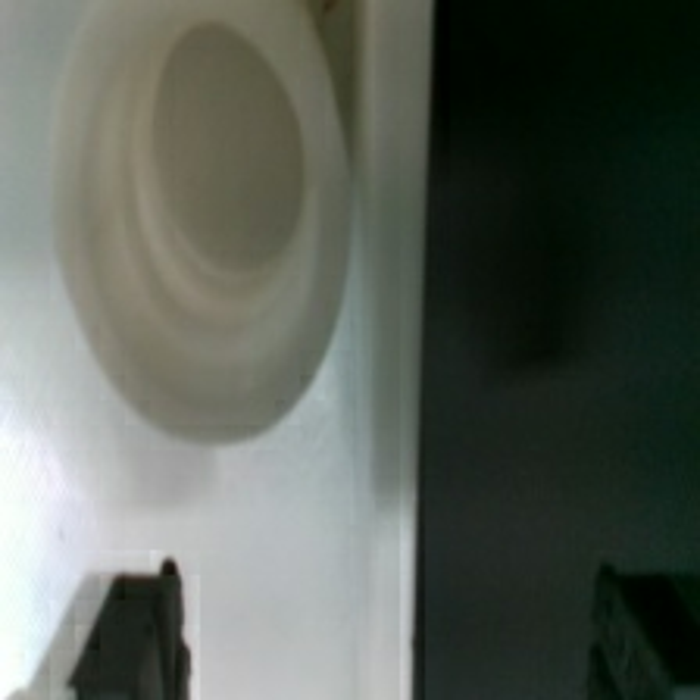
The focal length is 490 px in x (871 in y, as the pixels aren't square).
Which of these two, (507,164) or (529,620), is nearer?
(507,164)

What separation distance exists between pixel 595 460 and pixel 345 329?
63mm

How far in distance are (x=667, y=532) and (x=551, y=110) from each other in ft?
0.235

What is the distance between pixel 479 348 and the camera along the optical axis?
10.6 centimetres

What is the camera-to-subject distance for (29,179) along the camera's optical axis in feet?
0.285

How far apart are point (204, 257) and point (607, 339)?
0.281ft

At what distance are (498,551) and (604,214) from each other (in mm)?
50

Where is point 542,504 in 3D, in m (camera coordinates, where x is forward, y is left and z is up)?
(0.118, -0.045, -0.022)

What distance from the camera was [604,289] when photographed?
0.106 m

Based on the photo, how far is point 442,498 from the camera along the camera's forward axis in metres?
0.114

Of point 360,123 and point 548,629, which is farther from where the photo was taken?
point 548,629

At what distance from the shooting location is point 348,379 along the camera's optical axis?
10.3cm

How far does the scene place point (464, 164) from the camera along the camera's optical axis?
0.316 feet

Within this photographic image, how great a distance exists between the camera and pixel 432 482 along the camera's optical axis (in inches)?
4.45

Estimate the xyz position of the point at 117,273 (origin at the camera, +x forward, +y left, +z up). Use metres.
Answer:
(0.087, 0.042, 0.007)

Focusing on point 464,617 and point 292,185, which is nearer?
point 292,185

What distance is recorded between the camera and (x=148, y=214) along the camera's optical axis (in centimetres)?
9.0

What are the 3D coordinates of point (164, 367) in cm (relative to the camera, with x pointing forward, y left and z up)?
(9.0, 3.5, -0.2)

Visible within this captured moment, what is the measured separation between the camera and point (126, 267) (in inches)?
3.46

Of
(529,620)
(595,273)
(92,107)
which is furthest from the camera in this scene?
(529,620)

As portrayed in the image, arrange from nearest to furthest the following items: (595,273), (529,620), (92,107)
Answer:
(92,107)
(595,273)
(529,620)

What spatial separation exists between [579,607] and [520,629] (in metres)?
0.016
